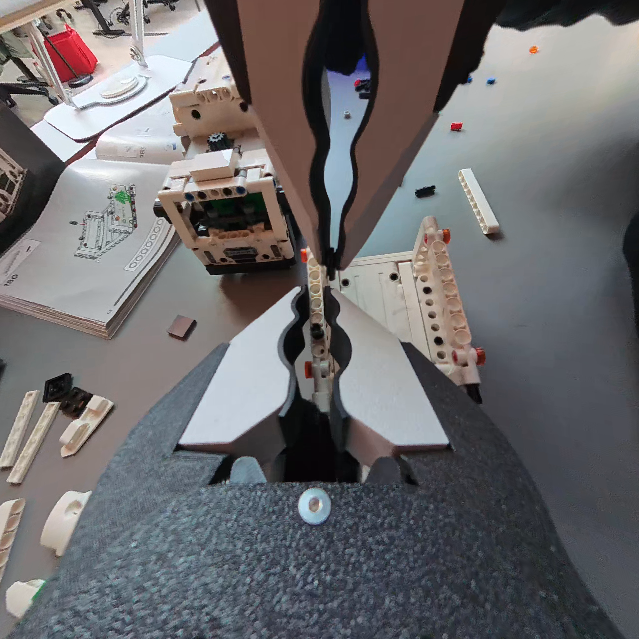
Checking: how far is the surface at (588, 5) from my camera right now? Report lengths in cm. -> Estimated at 14.9 centimeters.
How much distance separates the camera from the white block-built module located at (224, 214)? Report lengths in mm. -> 180 millimeters.
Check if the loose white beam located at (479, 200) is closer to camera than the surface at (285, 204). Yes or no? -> no
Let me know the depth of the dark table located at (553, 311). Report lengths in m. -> Maybe 0.167 meters.
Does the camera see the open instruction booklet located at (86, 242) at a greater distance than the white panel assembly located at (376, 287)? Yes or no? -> yes
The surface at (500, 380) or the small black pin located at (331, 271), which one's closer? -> It looks like the small black pin located at (331, 271) is nearer.
